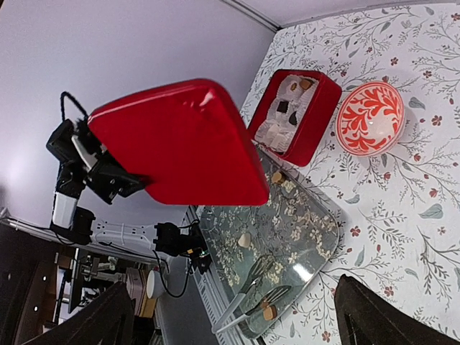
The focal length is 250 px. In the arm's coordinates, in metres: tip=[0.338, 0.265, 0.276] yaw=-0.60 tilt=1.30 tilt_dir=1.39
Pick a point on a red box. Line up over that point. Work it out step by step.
Red box: at (312, 127)
Going straight down, the gripper lands at: (420, 284)
Error right in the picture ≈ -0.079 m
Error up in the picture ≈ 0.305 m
Picture right, in the arm's axes = (cos(yaw), sin(yaw)) = (cos(-0.60), sin(-0.60)) = (0.825, -0.565)
Picture up, in the arm's axes = (-sin(yaw), cos(yaw)) = (0.565, 0.825)
Move = error right · picture right + error up · picture up = -0.079 · (0.825, -0.565) + 0.305 · (0.565, 0.825) = (0.107, 0.296) m
Target = tip + move = (0.338, 0.265) + (0.107, 0.296) = (0.445, 0.561) m
Length of the move = √(0.107² + 0.296²) = 0.315 m
Lined up to begin with (within 0.02 m)? 0.315 ≥ 0.02, so no
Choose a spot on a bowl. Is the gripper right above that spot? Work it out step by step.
Bowl: at (371, 113)
Going straight down, the gripper lands at: (420, 284)
Error right in the picture ≈ 0.029 m, after correcting for the viewing angle (in raw pixels, the point is left of the landing spot)
Error up in the picture ≈ 0.254 m
Picture right, in the arm's axes = (cos(yaw), sin(yaw)) = (cos(-0.60), sin(-0.60)) = (0.825, -0.565)
Picture up, in the arm's axes = (-sin(yaw), cos(yaw)) = (0.565, 0.825)
Move = error right · picture right + error up · picture up = 0.029 · (0.825, -0.565) + 0.254 · (0.565, 0.825) = (0.167, 0.193) m
Target = tip + move = (0.338, 0.265) + (0.167, 0.193) = (0.505, 0.458) m
Length of the move = √(0.167² + 0.193²) = 0.255 m
Lined up (within 0.02 m)? 0.255 ≥ 0.02, so no
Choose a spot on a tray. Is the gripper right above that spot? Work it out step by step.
Tray: at (292, 228)
Going straight down, the gripper lands at: (420, 284)
Error right in the picture ≈ -0.193 m
Error up in the picture ≈ 0.159 m
Picture right, in the arm's axes = (cos(yaw), sin(yaw)) = (cos(-0.60), sin(-0.60)) = (0.825, -0.565)
Picture up, in the arm's axes = (-sin(yaw), cos(yaw)) = (0.565, 0.825)
Move = error right · picture right + error up · picture up = -0.193 · (0.825, -0.565) + 0.159 · (0.565, 0.825) = (-0.069, 0.240) m
Target = tip + move = (0.338, 0.265) + (-0.069, 0.240) = (0.269, 0.505) m
Length of the move = √((-0.069)² + 0.240²) = 0.250 m
Lined up (within 0.02 m)? 0.250 ≥ 0.02, so no
